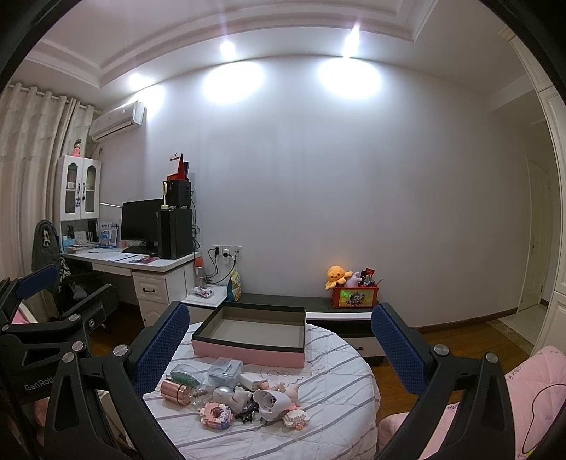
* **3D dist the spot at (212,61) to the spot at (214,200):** 144 centimeters
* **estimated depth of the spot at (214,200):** 169 centimeters
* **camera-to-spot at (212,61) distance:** 151 centimeters
